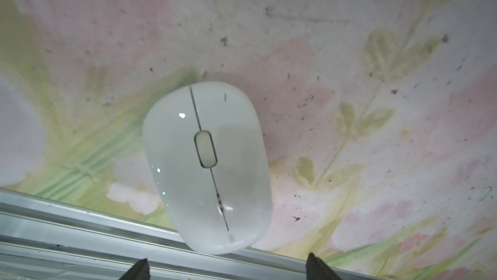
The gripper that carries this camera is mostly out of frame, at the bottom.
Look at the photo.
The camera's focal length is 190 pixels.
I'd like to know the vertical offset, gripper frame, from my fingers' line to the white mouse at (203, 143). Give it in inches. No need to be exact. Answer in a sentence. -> The vertical component of the white mouse's offset from the gripper axis, in the wrist image, is 2 inches up.
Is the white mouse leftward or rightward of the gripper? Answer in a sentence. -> Relative to the end effector, the white mouse falls on the left.
